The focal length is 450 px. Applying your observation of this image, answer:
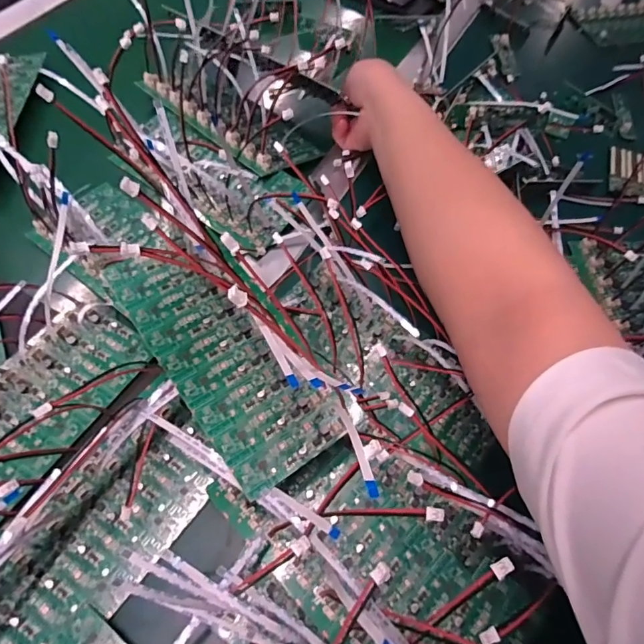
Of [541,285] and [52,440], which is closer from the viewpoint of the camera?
[541,285]

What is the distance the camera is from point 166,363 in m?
0.29

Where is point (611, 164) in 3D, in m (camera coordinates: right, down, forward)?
(0.314, -0.169, 0.475)

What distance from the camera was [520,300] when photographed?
23.4 cm

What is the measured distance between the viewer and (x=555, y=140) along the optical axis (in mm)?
497

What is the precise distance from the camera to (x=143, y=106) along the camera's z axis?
1.601ft

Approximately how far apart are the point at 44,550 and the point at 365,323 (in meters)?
0.25

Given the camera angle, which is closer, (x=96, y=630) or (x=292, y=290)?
(x=96, y=630)

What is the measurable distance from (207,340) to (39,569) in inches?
6.40

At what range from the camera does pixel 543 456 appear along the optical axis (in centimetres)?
18.3

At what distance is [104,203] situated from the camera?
1.401ft

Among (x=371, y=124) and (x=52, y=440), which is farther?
(x=371, y=124)

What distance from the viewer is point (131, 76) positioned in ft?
1.62

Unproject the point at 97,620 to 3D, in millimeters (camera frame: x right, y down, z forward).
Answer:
(-126, 169, 257)

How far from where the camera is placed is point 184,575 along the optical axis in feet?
0.68

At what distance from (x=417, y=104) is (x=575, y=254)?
0.20m

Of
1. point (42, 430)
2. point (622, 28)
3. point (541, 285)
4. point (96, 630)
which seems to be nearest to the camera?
point (541, 285)

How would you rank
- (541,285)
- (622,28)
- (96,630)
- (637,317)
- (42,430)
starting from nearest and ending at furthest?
(541,285), (96,630), (42,430), (637,317), (622,28)

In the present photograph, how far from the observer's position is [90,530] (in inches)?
11.05

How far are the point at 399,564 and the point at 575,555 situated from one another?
124mm

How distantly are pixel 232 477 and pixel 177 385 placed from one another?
0.07m

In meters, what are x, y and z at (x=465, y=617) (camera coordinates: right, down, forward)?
(0.083, 0.170, 0.248)

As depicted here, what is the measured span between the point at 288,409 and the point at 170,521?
10.5 cm
